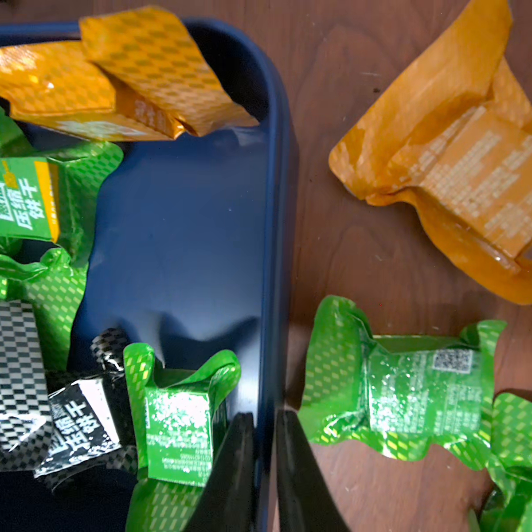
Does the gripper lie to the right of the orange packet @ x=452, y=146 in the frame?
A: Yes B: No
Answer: B: No
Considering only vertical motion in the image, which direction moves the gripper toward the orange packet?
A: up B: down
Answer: A: up
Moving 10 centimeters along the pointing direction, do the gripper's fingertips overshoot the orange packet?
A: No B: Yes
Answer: B: Yes
